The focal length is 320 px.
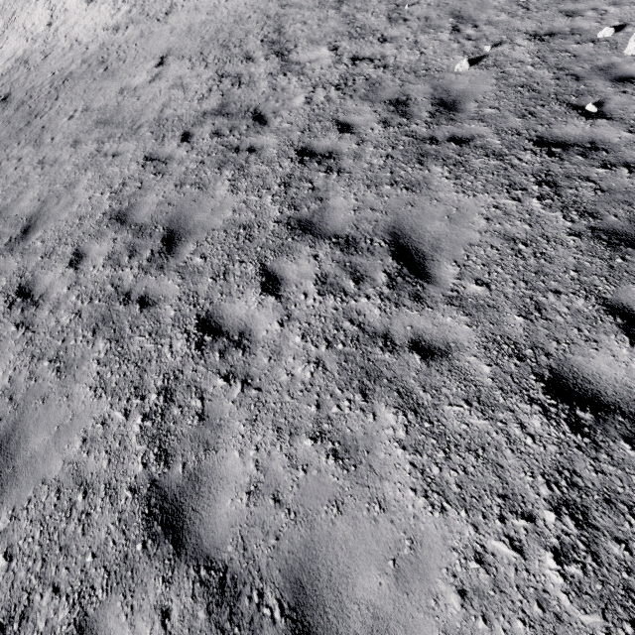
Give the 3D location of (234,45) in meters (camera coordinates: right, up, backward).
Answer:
(-2.81, 9.25, -10.78)

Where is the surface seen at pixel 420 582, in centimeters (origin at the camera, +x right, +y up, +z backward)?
(79, -204, -244)

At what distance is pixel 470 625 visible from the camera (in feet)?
7.40

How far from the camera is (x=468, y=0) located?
8.52 metres

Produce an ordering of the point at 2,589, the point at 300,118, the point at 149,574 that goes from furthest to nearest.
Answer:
the point at 300,118 > the point at 2,589 > the point at 149,574

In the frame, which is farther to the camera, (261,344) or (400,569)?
(261,344)

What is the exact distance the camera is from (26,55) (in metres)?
16.7

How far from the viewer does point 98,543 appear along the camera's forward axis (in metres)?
3.09

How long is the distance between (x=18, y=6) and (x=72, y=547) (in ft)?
115

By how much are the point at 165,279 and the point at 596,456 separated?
5.64m

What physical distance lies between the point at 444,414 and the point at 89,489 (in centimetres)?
380

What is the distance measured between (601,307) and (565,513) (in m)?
2.12

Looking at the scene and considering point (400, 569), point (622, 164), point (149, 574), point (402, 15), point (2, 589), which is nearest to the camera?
point (400, 569)

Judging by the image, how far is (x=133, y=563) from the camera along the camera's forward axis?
115 inches

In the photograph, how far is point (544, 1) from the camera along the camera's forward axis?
760 centimetres

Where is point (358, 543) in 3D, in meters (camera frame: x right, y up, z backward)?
(0.34, -1.89, -2.66)

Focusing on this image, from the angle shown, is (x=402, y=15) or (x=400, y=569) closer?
(x=400, y=569)

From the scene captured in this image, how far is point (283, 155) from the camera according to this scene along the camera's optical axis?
21.2ft

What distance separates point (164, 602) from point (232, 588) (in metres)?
0.62

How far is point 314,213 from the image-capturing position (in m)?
5.21

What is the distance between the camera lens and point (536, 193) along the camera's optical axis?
14.4ft

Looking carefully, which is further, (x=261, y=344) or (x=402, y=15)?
(x=402, y=15)

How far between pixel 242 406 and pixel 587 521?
125 inches
